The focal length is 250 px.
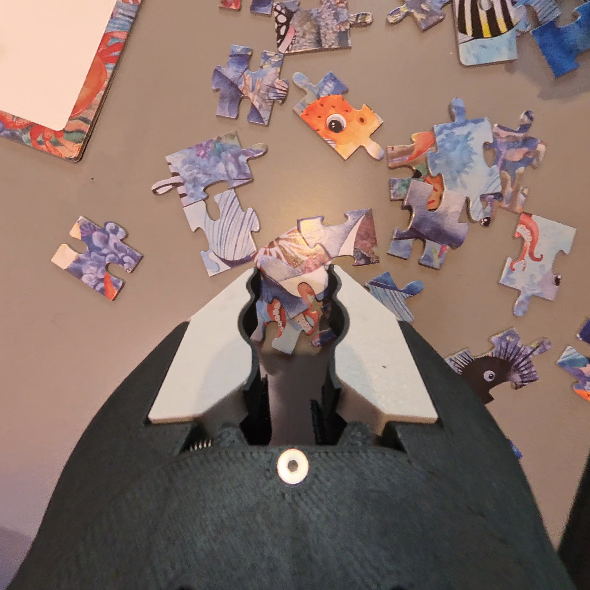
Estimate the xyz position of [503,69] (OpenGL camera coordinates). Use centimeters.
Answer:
(13.1, 14.1, -15.5)

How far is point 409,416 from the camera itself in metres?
0.06

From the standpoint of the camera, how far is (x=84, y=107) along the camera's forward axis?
0.16 m

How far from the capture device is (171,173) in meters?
0.16

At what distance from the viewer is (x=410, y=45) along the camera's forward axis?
157mm

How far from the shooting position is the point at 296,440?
0.15 metres

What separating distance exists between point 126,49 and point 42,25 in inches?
2.22

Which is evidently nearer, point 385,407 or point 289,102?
point 385,407

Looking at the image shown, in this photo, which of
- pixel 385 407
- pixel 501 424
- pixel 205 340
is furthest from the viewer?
pixel 501 424

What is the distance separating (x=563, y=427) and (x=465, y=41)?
24.4 centimetres

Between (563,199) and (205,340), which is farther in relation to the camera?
(563,199)

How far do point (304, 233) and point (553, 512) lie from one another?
0.22 metres

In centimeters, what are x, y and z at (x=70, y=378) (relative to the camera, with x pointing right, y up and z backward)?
(-14.0, -5.2, -15.4)

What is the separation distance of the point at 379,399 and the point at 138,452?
0.06 m

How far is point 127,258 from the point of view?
0.15m

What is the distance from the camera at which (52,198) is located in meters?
0.16

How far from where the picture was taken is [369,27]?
0.16 metres

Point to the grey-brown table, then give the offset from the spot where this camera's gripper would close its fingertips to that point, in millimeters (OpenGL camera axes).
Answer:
(48, 198), offset (-157, 46, -6)
